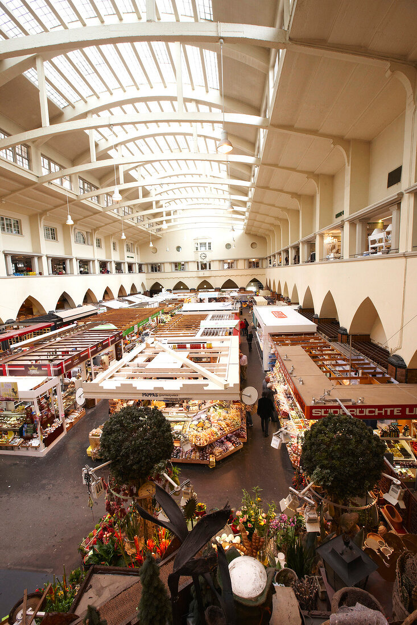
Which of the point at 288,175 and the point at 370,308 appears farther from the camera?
the point at 288,175

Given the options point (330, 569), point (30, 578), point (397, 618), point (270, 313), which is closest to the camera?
point (397, 618)

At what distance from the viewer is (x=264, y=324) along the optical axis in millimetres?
8812

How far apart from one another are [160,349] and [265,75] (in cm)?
791

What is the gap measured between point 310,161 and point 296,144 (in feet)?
3.78

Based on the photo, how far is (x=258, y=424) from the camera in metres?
7.43

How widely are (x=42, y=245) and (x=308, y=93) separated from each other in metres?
13.6

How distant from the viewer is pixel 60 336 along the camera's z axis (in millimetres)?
10305

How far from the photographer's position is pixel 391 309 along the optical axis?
17.4 ft

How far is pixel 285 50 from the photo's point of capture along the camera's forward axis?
4.75 m

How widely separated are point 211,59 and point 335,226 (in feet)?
20.0

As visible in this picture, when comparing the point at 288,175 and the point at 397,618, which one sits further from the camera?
the point at 288,175

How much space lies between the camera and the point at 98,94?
1095 cm

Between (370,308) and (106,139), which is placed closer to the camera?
(370,308)

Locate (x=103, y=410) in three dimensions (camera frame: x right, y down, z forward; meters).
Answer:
(-3.19, 2.97, 8.70)

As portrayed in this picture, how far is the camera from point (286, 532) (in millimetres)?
3072

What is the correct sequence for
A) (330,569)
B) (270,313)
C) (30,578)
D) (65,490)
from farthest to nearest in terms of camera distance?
(270,313)
(65,490)
(30,578)
(330,569)

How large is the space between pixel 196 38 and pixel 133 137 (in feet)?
22.6

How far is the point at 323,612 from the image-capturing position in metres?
1.87

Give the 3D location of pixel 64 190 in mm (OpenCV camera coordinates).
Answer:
(-6573, -5550, 13062)

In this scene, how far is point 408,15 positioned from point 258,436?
7.65 m

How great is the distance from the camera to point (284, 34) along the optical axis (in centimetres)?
440

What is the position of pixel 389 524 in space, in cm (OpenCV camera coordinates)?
(232, 272, 368)
